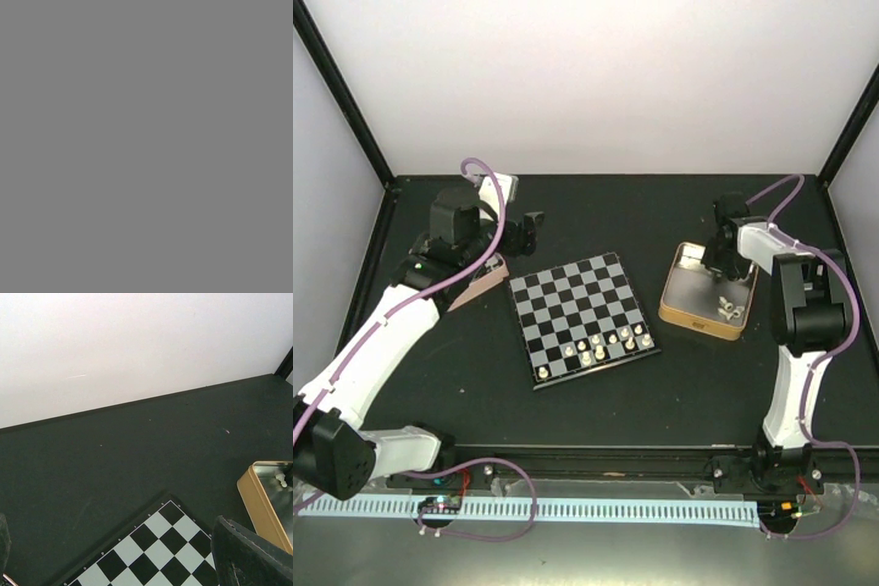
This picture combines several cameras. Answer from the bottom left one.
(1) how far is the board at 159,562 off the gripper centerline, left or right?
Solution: 2.7 inches to the right
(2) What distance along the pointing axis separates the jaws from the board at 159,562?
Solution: 6.8 inches
